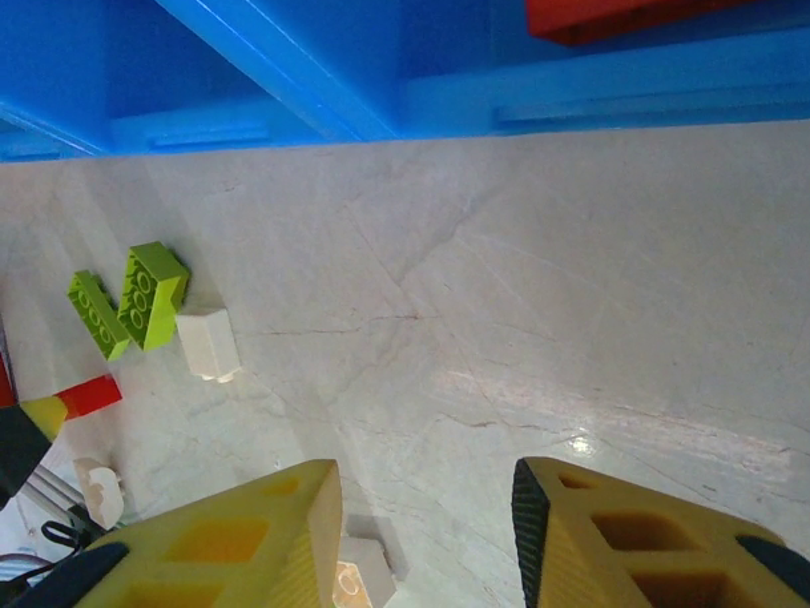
the red lego seen at (575, 5) horizontal side vs hand	right
fingertips to the red lego seen at (575, 5) along approach axis (cm)	7.5
